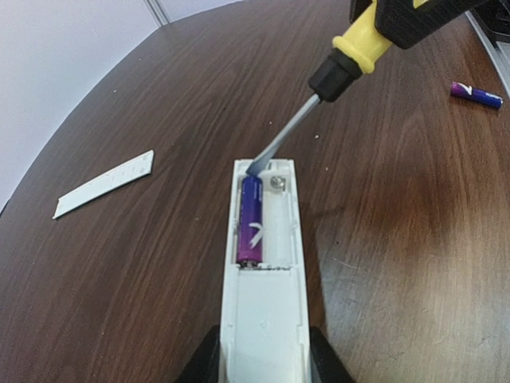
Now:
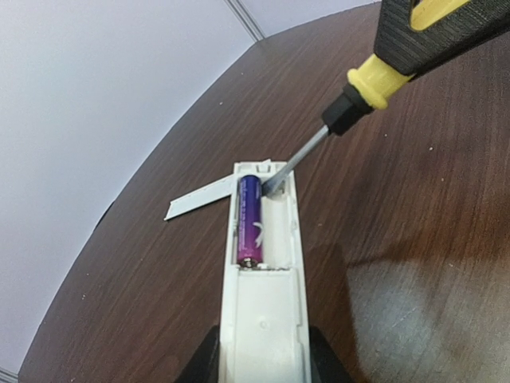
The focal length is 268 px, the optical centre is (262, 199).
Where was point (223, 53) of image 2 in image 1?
[125, 38]
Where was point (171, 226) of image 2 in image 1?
[59, 225]
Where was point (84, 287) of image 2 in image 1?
out of view
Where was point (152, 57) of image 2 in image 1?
[51, 41]
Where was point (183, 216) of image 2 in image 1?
[70, 214]
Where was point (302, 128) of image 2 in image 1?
[187, 117]
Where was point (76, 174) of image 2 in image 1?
out of view
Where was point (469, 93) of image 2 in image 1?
[364, 81]
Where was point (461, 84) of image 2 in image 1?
hidden
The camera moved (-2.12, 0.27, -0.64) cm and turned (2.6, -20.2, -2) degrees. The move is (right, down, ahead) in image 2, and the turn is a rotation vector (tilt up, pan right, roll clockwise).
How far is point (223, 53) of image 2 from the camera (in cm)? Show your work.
In image 1: (125, 38)
Lens distortion: too large to triangulate
Estimated depth ≈ 66.3 cm
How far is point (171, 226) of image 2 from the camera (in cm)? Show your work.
In image 1: (59, 225)
Lens distortion: too large to triangulate
Estimated depth ≈ 30.2 cm
